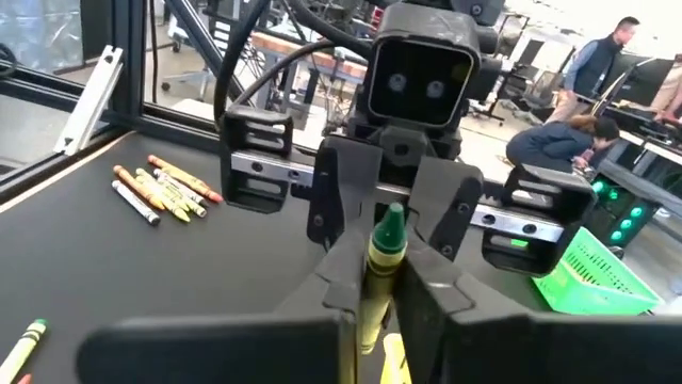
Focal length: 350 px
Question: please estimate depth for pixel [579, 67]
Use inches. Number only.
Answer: 133.5

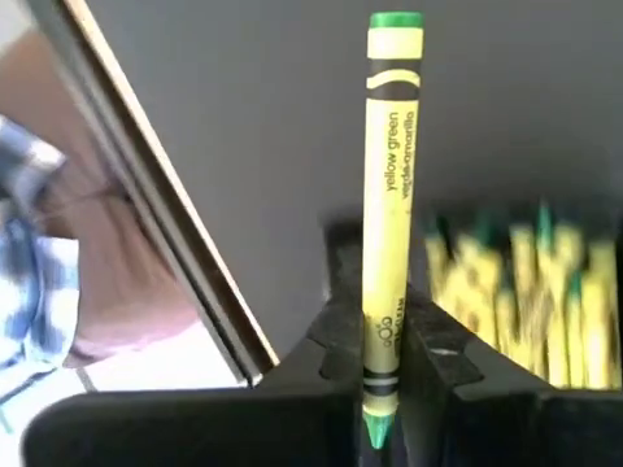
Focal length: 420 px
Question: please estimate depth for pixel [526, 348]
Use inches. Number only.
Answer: 6.2

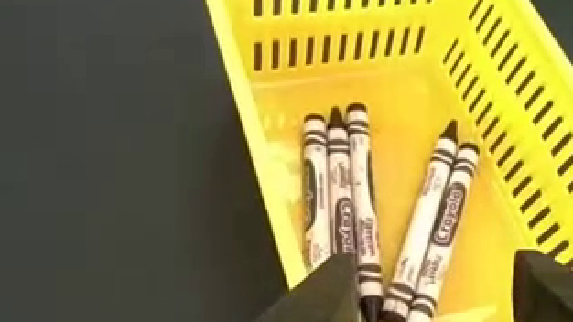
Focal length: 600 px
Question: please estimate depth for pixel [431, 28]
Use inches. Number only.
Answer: 9.8

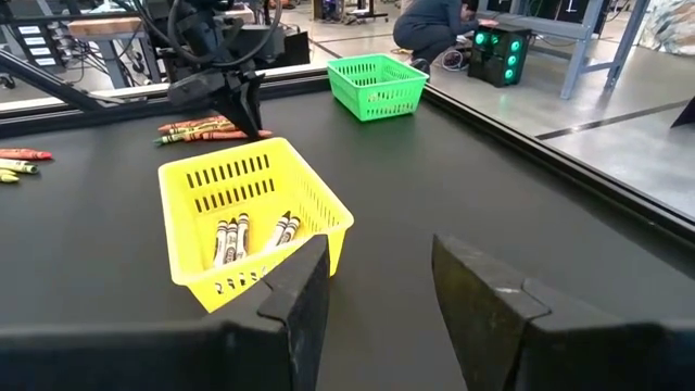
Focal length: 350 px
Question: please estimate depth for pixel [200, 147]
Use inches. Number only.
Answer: 18.4

